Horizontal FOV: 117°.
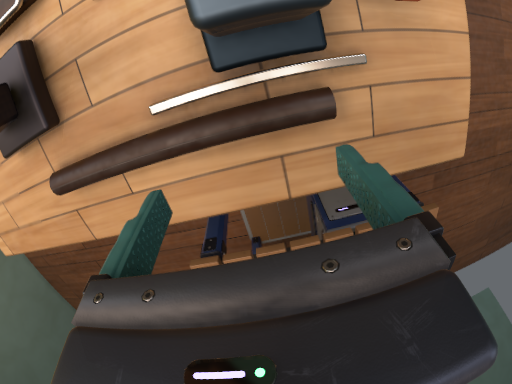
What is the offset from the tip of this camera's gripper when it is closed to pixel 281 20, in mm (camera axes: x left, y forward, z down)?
(-29, 47, -158)

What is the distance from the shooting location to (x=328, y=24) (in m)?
0.264

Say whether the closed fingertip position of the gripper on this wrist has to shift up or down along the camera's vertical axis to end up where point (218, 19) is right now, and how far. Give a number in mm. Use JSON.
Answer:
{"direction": "up", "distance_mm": 114}

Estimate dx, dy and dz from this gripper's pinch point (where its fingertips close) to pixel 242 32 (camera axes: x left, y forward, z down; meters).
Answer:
(0.010, 0.085, -0.170)

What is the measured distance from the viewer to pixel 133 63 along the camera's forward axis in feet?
0.915

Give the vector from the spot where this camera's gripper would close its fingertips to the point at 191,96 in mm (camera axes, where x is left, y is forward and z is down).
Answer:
(78, 144, -116)

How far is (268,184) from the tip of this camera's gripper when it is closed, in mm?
237

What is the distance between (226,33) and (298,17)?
72 mm

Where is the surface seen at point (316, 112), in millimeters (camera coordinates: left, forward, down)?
(-74, 288, -97)

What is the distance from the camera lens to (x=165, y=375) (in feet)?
0.133

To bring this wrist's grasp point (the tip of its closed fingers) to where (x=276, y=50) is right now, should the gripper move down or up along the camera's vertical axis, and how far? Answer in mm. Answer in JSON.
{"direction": "up", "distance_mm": 152}

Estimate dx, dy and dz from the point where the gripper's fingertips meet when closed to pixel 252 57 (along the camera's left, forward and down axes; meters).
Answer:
(-0.001, 0.101, -0.145)

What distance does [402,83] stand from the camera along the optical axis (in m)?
0.304

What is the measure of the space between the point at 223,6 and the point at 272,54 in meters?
0.125

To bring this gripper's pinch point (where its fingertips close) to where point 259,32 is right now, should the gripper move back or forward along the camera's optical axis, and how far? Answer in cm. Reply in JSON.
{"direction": "forward", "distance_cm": 8.5}

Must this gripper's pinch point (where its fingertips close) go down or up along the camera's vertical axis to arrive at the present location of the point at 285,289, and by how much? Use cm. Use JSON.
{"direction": "down", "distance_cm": 3.0}

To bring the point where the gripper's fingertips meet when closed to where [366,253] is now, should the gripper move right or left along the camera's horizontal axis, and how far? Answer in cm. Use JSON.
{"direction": "right", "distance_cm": 3.2}

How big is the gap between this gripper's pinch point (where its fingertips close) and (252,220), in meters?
1.156

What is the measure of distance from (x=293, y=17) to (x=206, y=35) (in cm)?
10.2

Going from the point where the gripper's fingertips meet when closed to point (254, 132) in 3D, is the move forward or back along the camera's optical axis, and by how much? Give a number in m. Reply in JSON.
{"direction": "forward", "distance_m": 0.151}
